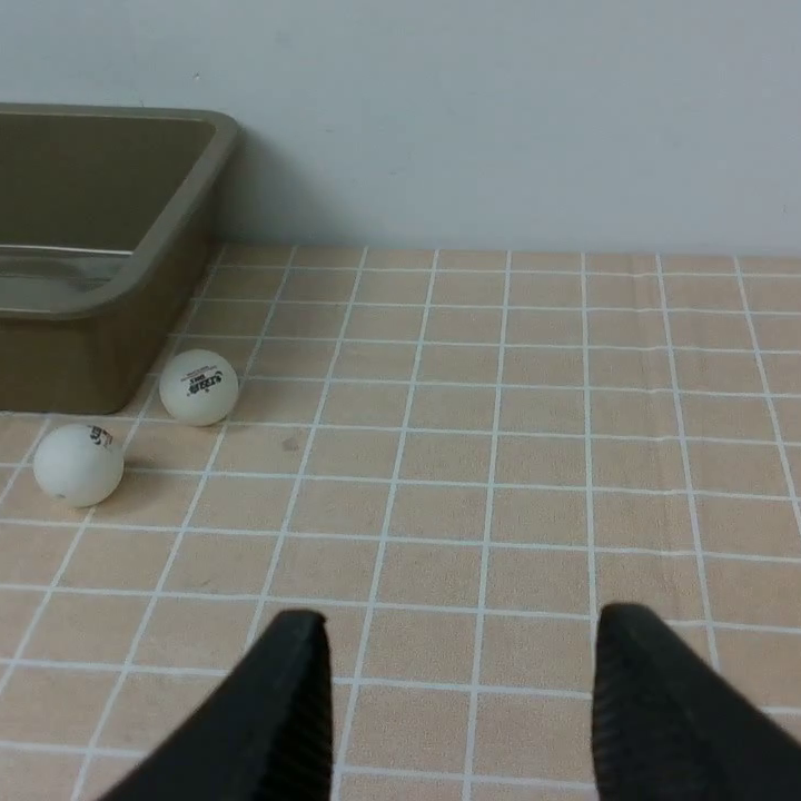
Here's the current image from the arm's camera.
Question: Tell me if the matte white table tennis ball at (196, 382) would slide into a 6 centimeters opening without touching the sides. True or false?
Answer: True

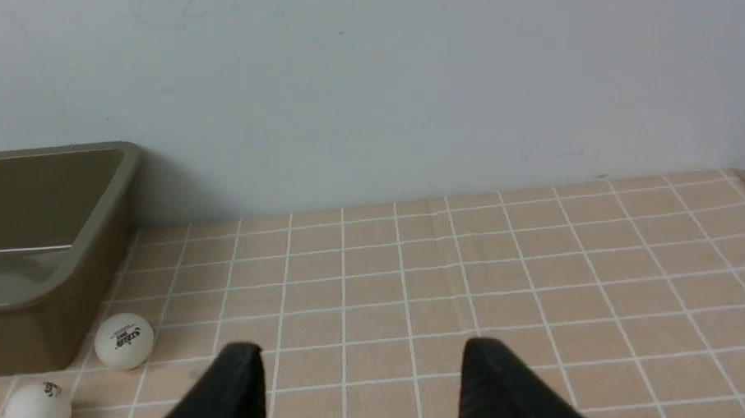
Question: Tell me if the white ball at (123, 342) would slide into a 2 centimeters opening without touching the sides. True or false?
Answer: False

